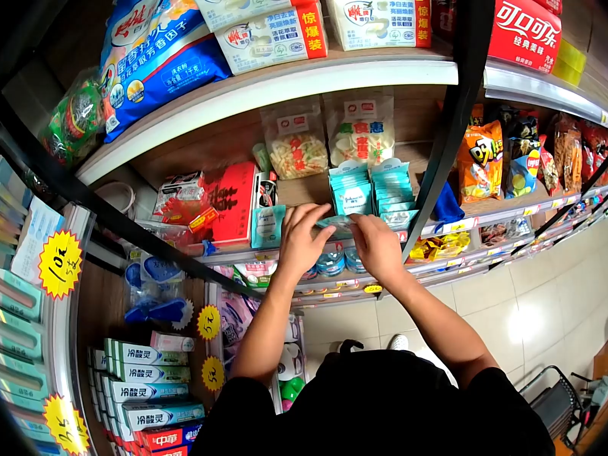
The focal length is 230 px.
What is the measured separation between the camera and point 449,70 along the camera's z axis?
0.568 feet

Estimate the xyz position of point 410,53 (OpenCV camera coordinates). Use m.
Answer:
(0.113, -0.190, 0.179)

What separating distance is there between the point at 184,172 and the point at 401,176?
2.331 feet

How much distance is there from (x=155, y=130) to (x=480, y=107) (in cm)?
75.8

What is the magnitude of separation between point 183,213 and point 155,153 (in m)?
0.231

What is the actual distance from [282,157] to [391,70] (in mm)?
458

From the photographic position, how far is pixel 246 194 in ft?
2.170

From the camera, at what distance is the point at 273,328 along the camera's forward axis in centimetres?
40.2

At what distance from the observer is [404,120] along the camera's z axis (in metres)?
0.583

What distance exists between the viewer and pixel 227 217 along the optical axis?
2.090ft

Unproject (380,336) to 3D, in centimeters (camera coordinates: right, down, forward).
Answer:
(52.7, 76.3, 143.5)

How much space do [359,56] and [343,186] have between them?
34.3 centimetres

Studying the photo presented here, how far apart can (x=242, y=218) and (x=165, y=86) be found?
1.432ft

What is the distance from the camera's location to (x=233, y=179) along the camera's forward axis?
2.304ft

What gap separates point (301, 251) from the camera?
0.416 metres

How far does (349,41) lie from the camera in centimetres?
18.5

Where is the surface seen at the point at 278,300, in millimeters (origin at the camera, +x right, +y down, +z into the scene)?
(-47, 130, 405)

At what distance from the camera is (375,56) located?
183 mm

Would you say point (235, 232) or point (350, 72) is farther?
point (235, 232)
